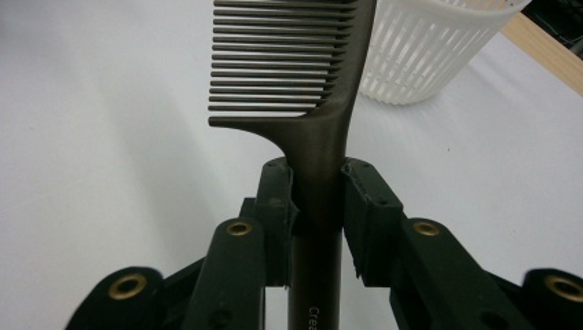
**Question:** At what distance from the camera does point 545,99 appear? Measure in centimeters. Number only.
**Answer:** 27.3

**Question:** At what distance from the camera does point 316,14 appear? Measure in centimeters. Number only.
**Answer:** 8.8

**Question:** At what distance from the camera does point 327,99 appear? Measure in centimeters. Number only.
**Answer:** 9.2

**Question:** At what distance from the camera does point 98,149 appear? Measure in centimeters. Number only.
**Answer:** 20.2

